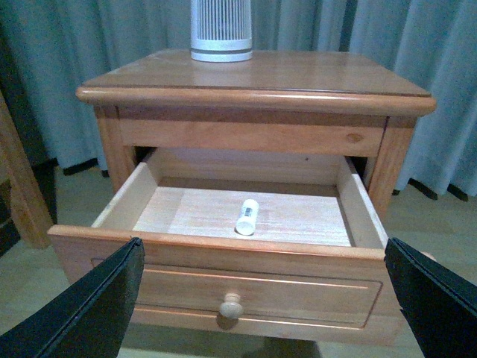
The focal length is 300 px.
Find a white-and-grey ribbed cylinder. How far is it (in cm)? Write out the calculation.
Pixel: (221, 30)
Edges: (191, 31), (251, 31)
Apparent size = 251 - 191 = 60 px
Actual size ~ 12.3 cm
Distance = focal length * actual size / apparent size = 300 * 12.3 / 60 = 61.5 cm
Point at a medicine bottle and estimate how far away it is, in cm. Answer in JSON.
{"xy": [247, 216], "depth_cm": 47.8}
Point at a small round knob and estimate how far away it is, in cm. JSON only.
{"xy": [231, 305], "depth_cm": 31.6}
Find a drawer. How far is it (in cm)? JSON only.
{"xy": [187, 246], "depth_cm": 28.5}
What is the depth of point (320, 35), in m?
0.877
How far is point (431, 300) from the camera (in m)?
0.080
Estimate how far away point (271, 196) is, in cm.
53.2
